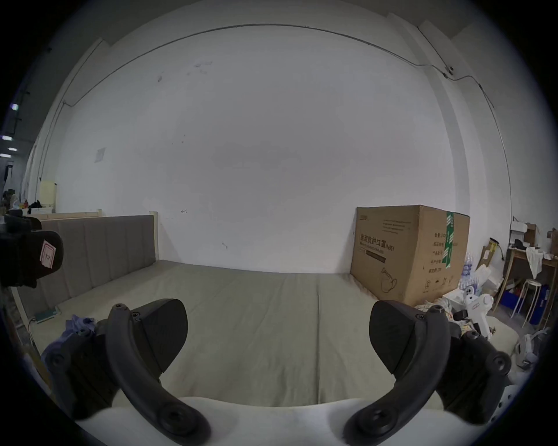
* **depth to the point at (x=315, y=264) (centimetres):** 112.8
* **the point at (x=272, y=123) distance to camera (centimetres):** 105.0
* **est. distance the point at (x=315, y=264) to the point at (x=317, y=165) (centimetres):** 69.6
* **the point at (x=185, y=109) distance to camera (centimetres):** 102.9
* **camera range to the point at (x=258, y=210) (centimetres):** 109.6
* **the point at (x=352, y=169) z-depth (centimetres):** 107.6
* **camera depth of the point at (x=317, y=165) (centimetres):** 107.6
